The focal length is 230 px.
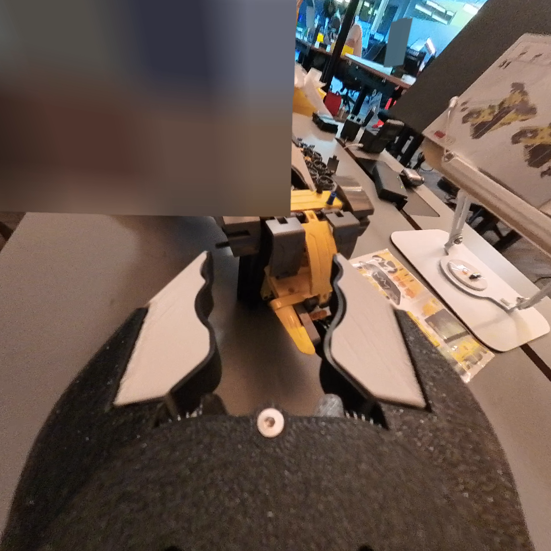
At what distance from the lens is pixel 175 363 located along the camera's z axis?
2.72 inches

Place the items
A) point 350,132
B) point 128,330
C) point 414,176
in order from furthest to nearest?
point 350,132
point 414,176
point 128,330

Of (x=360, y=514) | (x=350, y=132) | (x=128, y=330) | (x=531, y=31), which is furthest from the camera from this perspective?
(x=350, y=132)

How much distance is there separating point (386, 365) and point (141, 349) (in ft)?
0.249

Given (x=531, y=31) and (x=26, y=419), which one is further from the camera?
(x=531, y=31)

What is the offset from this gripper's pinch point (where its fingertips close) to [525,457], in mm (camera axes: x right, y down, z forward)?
(231, 183, 61)

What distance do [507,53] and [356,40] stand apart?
13.028 feet

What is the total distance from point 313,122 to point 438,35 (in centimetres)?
594.7

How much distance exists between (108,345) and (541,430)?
0.388 m

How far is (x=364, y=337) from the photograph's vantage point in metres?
0.078

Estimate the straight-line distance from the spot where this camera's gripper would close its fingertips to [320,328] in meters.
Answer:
0.071

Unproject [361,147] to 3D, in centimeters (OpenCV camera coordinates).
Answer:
(25.6, -38.4, 69.1)

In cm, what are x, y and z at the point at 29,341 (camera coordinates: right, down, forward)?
(-19.2, 5.1, 18.1)

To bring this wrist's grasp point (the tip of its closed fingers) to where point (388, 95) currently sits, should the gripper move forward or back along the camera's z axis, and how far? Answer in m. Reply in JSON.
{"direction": "forward", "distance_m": 1.946}

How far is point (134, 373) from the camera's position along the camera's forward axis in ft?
0.218

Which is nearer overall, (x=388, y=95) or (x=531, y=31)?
(x=531, y=31)

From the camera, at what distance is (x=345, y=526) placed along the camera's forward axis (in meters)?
0.039

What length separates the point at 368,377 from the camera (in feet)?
0.216

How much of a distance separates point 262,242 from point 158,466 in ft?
0.447

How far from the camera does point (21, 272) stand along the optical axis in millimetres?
213

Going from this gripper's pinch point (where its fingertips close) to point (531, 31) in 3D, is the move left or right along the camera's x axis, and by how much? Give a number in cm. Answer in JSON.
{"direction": "right", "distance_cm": 29.4}

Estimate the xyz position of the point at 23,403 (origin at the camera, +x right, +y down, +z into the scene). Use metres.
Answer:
(-0.171, 0.087, 0.156)

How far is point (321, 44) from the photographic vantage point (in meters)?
3.509

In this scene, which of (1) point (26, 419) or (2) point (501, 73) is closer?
(1) point (26, 419)

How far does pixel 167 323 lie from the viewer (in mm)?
83

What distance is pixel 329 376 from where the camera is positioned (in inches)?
2.97

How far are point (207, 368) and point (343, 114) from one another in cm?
455.3
